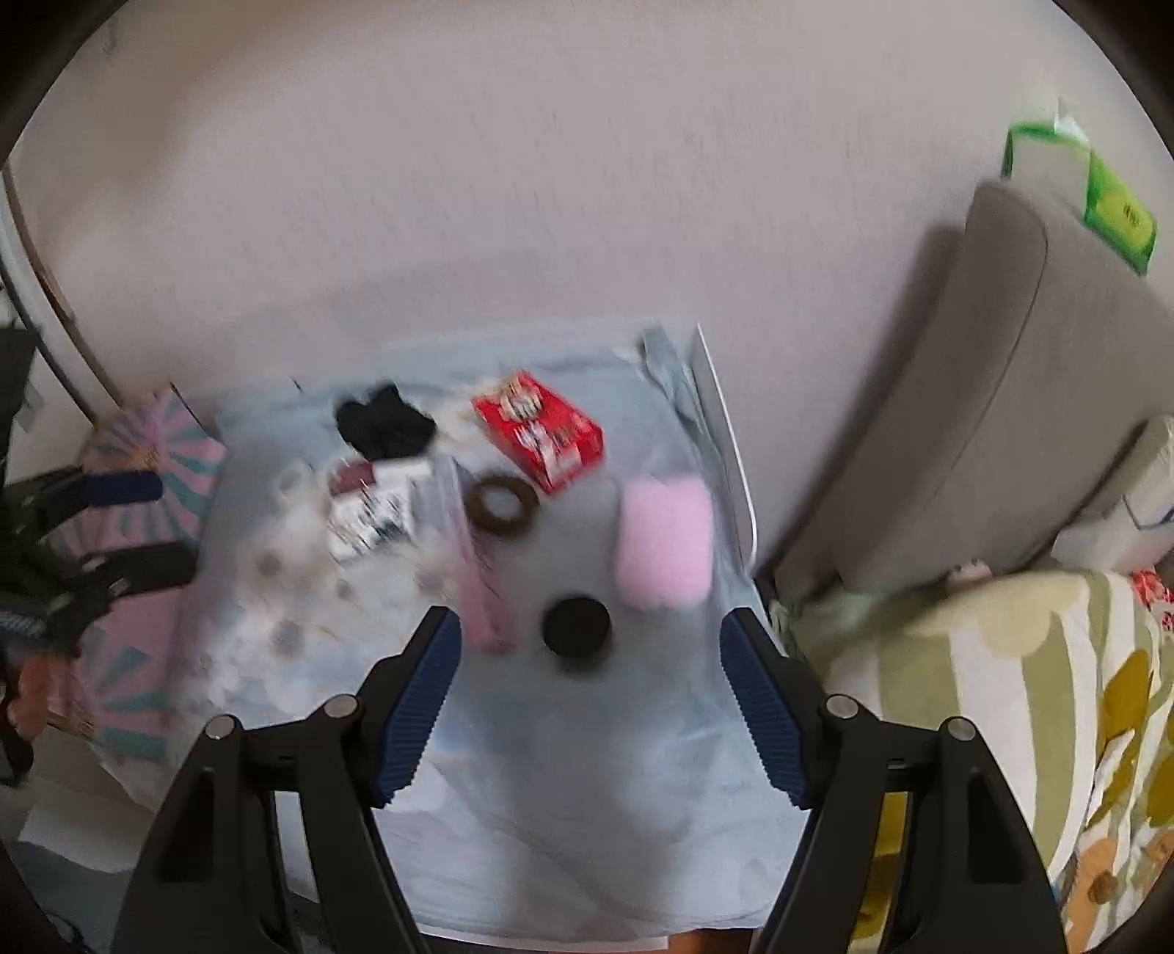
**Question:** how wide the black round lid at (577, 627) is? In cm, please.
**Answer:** 3.1 centimetres.

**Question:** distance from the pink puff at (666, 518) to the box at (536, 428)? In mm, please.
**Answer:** 95 millimetres.

